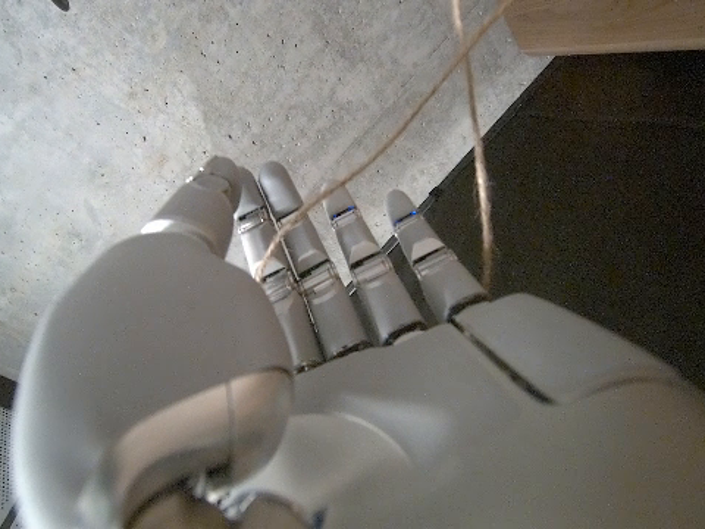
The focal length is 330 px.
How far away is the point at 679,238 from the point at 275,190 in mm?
471

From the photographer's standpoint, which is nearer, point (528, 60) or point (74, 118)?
point (74, 118)

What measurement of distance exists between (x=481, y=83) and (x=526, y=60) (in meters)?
0.108

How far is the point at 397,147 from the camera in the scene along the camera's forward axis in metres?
0.840

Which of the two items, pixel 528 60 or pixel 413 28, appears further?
pixel 528 60

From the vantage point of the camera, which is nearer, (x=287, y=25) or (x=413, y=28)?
(x=287, y=25)

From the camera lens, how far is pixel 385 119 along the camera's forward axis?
2.633 ft

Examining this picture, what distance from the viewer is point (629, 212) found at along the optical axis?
463mm

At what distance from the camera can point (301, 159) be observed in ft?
2.600

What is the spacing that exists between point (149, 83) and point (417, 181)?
2.162 feet

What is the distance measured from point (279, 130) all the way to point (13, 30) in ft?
1.723

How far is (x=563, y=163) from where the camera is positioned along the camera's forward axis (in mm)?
592

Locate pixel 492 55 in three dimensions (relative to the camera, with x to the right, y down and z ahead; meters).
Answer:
(0.310, -0.435, 0.800)

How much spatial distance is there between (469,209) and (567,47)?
1.089ft

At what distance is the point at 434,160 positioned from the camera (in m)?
0.875

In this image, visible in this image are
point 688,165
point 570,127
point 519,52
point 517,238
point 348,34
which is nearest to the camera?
point 688,165

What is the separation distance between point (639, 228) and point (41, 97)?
1034mm

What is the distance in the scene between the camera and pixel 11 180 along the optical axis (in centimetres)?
65.1

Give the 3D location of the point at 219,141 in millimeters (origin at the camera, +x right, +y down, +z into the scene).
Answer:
(-310, -261, 730)

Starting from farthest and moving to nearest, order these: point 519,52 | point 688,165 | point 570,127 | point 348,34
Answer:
1. point 519,52
2. point 348,34
3. point 570,127
4. point 688,165

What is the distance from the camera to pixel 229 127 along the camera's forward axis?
722 mm

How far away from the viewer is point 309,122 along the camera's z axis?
0.761 metres

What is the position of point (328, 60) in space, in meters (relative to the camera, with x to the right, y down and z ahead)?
(-0.057, -0.404, 0.717)
